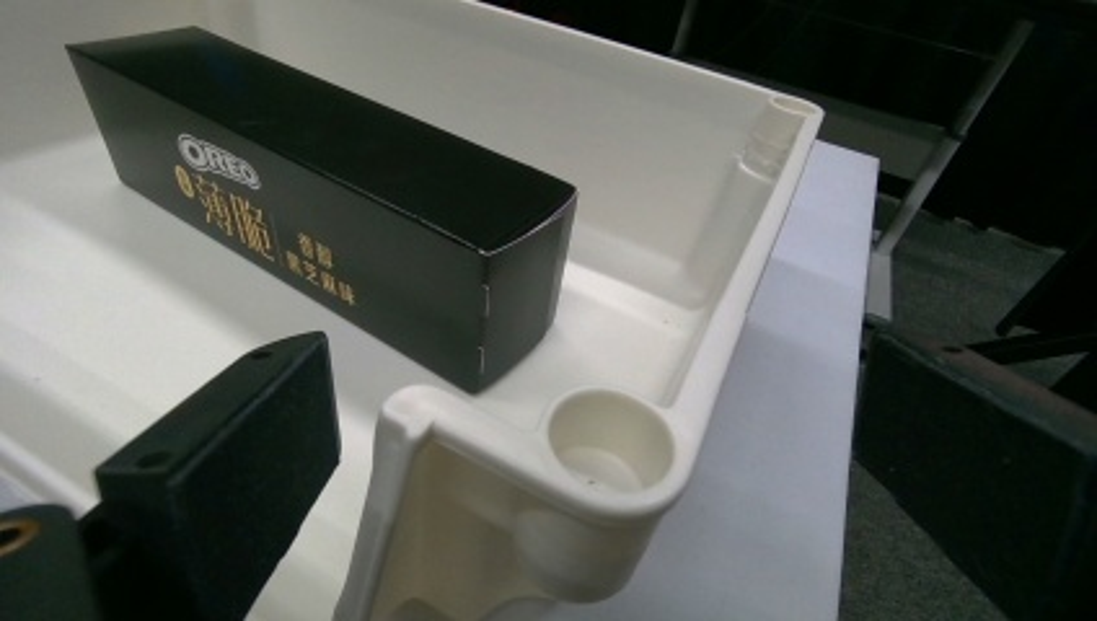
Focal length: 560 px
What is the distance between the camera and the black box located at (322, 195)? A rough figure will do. 16 cm
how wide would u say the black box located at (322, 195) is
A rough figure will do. 7 cm
